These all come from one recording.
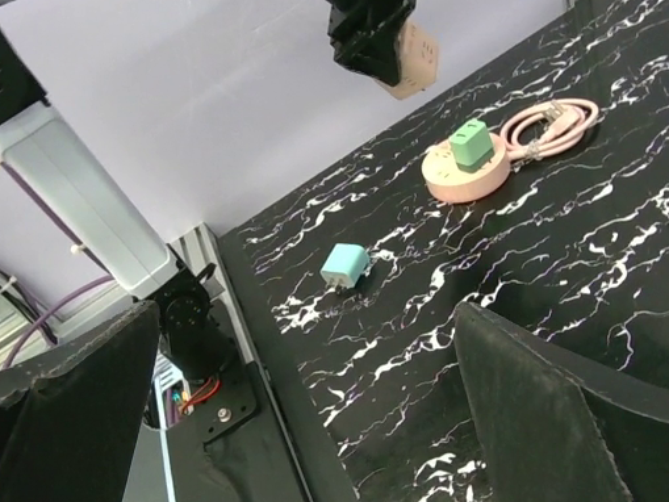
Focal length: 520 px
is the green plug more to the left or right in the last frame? Right
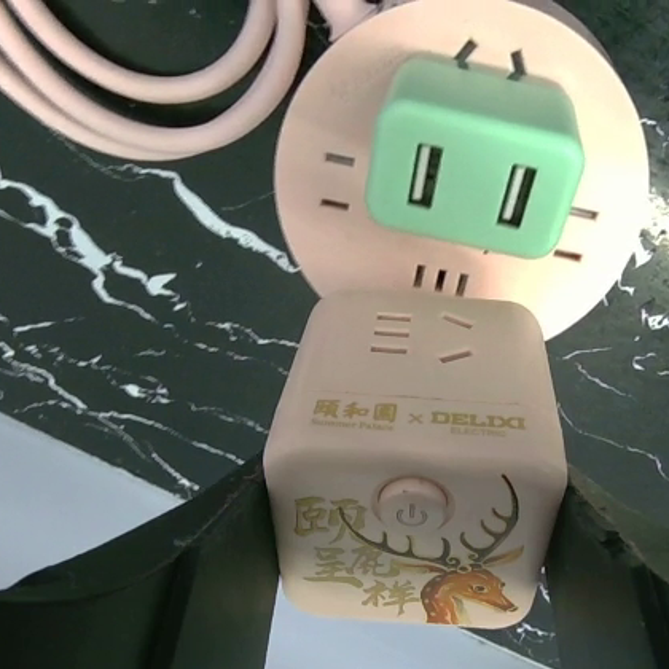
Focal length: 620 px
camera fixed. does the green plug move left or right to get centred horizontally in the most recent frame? Left
